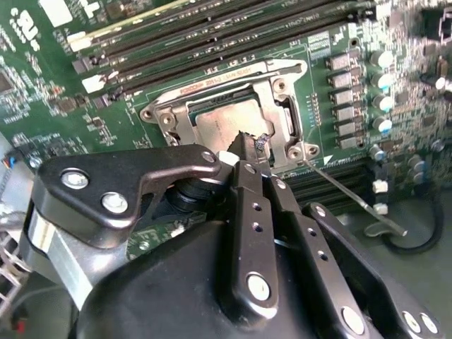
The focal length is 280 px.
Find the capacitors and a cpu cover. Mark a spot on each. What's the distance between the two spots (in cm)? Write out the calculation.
Capacitors: at (381, 102), depth ≈ 16.2 cm
Cpu cover: at (265, 97), depth ≈ 16.0 cm
Offset across the image ≈ 6.9 cm
Depth offset = 16.2 - 16.0 = 0.2 cm
Straight-line distance = √(offset across the image² + depth offset²) = √(6.9² + 0.2²) = 6.9 cm
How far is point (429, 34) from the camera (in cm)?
14.8
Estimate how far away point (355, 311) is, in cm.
6.8
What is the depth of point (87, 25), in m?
0.15
